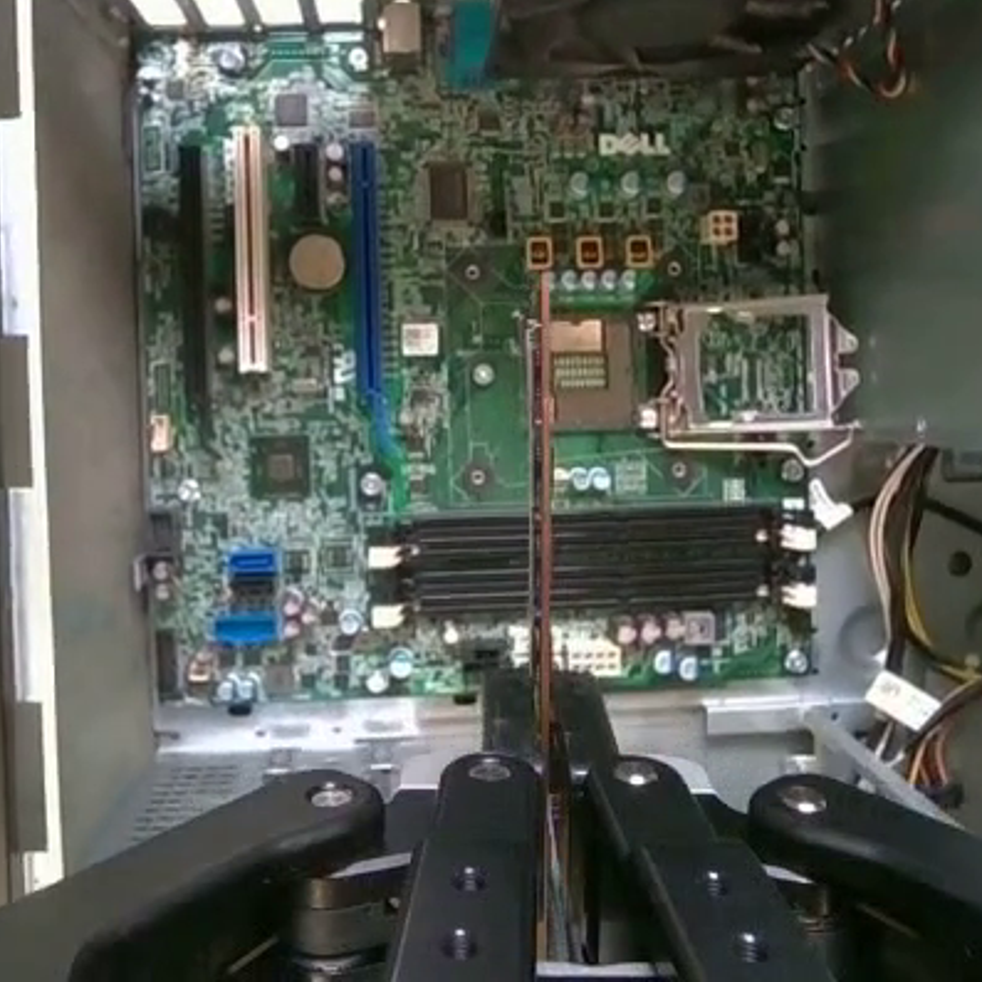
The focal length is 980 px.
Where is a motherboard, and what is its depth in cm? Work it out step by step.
Location: (357, 216)
Opposite edges: (472, 86), (476, 685)
Apparent size = sqrt((476 - 472)^2 + (685 - 86)^2) = 599 px
Actual size: about 21.9 cm
Distance from the camera = focal length * actual size / apparent size = 980 * 21.9 / 599 = 35.8 cm
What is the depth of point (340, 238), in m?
0.35
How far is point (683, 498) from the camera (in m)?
0.36
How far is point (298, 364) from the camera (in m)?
0.35
